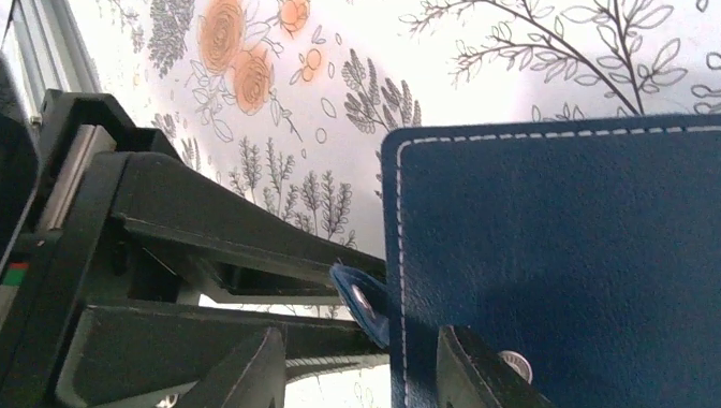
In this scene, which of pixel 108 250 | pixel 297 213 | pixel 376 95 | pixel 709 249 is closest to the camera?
pixel 709 249

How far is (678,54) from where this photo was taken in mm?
105

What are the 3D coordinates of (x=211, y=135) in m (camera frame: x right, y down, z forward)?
(-0.077, -0.035, 0.237)

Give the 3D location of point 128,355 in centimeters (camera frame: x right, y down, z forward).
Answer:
(-4.9, 3.2, 9.7)

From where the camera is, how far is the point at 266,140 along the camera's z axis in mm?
207

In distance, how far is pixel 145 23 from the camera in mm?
291

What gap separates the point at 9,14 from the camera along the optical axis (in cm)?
51.7

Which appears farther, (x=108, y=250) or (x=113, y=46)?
(x=113, y=46)

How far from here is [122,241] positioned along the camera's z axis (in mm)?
115

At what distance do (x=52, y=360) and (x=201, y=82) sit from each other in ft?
0.597

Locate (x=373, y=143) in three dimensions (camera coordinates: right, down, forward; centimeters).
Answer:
(0.5, -2.2, 16.5)

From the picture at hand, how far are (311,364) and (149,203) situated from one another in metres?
0.057

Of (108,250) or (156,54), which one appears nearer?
(108,250)

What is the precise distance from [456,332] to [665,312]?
0.129ft

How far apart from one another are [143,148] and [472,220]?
4.06 inches

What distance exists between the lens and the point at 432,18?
149mm

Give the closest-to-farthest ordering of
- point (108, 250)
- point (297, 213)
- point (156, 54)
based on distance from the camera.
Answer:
point (108, 250), point (297, 213), point (156, 54)

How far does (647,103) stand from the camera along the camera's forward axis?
0.360 ft

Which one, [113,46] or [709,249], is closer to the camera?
[709,249]

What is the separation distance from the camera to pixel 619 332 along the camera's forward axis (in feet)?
0.293

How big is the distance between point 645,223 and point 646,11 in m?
0.057

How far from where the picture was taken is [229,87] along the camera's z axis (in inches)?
8.95

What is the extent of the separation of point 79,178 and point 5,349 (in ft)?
0.139
